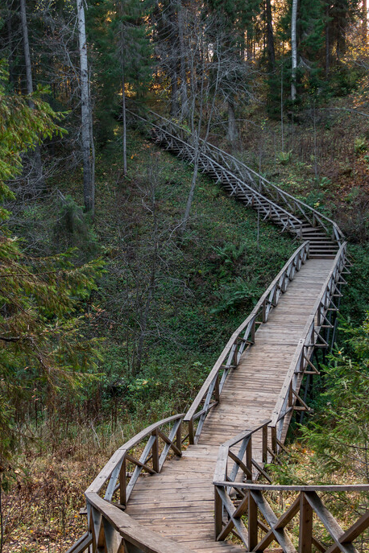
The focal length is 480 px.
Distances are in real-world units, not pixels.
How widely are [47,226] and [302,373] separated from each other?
1046cm

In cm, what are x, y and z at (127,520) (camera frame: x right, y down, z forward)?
(-35, 150, 300)

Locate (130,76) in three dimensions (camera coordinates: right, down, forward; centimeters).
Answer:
(-288, -1073, 2519)

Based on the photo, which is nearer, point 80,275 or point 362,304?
point 80,275

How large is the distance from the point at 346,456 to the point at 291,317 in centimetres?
827

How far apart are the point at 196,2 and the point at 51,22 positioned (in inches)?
468

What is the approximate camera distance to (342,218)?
68.5 ft

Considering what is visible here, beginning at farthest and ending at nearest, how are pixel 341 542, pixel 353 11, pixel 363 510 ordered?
pixel 353 11
pixel 363 510
pixel 341 542

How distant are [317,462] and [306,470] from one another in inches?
13.8

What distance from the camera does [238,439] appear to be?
686cm

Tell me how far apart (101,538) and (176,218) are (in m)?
17.7

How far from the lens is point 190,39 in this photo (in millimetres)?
20060

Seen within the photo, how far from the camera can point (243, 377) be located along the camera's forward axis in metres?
11.1

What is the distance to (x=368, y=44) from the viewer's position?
22.7m

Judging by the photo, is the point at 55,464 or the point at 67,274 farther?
the point at 55,464

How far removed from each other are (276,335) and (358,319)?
5241 millimetres

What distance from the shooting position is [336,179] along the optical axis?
23.1 meters

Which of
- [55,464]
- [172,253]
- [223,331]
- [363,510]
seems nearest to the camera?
[363,510]

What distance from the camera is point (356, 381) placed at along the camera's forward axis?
19.6ft

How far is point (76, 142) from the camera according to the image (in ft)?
77.6

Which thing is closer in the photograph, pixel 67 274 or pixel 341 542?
pixel 341 542

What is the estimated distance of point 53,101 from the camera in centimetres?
2270

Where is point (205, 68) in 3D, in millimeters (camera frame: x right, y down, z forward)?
(932, -9088, 20451)
